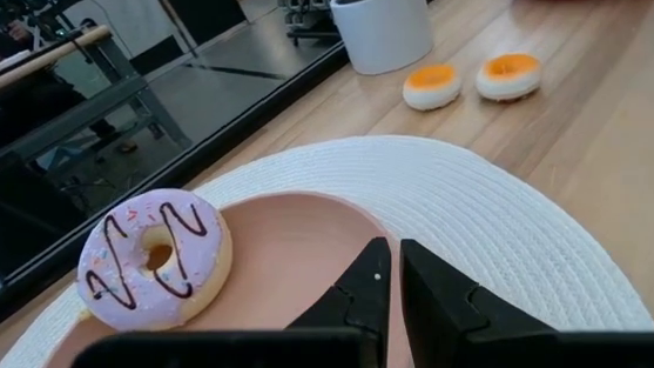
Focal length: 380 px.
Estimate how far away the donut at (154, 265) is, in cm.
20.6
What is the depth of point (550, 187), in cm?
21.3
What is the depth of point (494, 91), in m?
0.281
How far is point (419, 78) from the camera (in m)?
0.319
